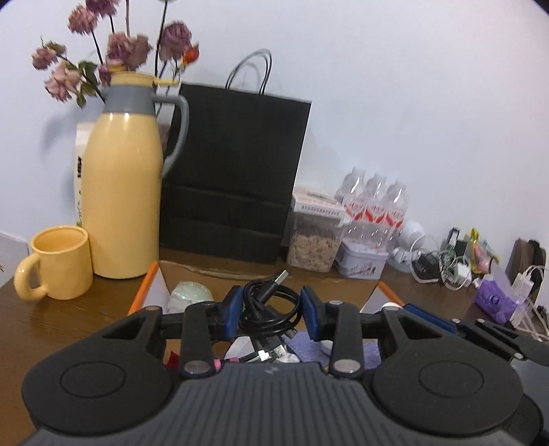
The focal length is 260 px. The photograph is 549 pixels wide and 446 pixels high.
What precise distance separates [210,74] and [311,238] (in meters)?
0.421

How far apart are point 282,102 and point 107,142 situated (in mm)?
301

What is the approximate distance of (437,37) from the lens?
470 mm

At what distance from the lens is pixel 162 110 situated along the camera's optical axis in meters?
0.475

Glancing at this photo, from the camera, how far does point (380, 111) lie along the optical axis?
21.47 inches

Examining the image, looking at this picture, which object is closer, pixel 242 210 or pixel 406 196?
pixel 242 210

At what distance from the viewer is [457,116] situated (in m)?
0.558

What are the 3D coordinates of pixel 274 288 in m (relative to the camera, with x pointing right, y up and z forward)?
(0.001, -0.035, 0.149)

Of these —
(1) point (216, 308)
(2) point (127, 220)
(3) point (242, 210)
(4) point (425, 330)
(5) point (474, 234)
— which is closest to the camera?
(4) point (425, 330)

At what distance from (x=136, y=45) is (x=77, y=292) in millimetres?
383

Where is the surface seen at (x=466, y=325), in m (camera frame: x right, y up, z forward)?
(0.135, -0.067, 0.131)

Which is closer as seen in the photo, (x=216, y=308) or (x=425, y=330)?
(x=425, y=330)

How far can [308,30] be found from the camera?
464 millimetres

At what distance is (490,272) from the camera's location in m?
0.603

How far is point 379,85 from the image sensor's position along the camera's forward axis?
0.522 meters

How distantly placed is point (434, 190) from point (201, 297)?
676 mm

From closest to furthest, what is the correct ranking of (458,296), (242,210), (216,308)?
(216,308) → (242,210) → (458,296)

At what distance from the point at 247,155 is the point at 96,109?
426 millimetres

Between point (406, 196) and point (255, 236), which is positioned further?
point (406, 196)

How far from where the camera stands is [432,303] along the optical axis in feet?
1.561

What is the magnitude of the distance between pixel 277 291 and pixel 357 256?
0.405 metres

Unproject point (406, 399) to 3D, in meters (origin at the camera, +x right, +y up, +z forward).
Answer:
(0.030, -0.038, 0.043)

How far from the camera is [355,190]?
0.581m
